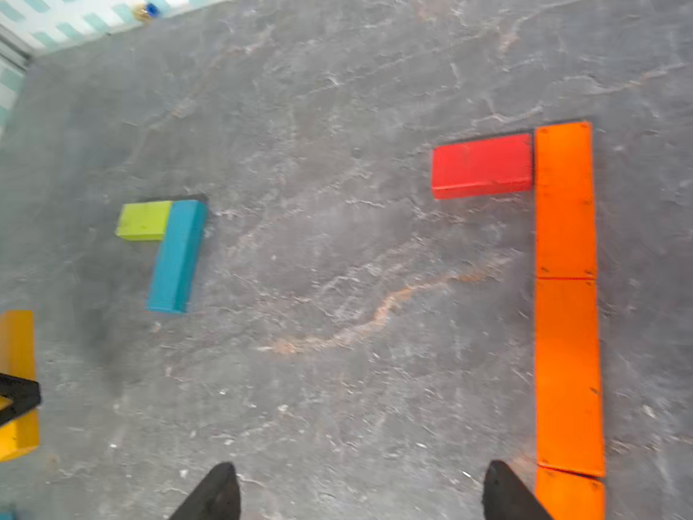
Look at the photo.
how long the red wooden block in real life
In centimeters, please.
about 6.1 cm
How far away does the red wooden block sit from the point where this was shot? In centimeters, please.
about 25.3 cm
